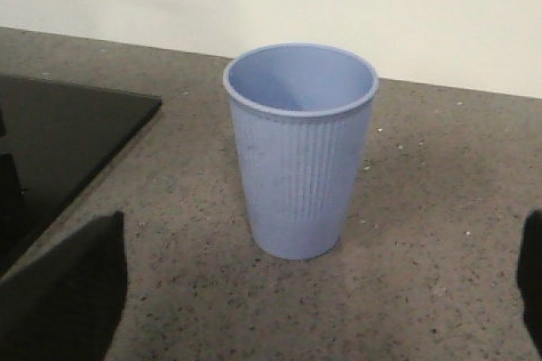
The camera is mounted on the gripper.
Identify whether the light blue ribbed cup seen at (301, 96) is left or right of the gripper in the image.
The answer is left.

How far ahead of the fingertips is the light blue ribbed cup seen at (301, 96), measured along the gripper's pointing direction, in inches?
Approximately 8.7 inches.

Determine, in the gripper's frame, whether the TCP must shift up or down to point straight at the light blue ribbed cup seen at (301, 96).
It's down.

